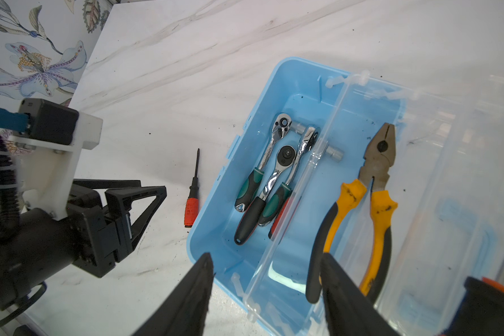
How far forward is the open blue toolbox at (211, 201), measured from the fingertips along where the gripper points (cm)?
12.4cm
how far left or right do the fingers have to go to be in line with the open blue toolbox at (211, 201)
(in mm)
Left: 62mm
